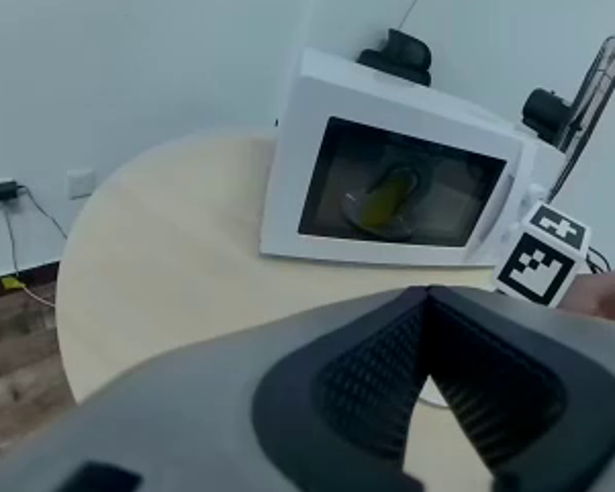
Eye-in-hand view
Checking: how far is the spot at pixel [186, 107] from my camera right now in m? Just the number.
1.100
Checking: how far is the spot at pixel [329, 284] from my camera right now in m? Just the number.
0.445
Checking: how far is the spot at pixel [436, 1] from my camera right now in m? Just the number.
1.247
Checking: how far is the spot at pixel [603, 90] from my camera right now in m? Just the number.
0.641
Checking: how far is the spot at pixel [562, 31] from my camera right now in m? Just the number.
0.876
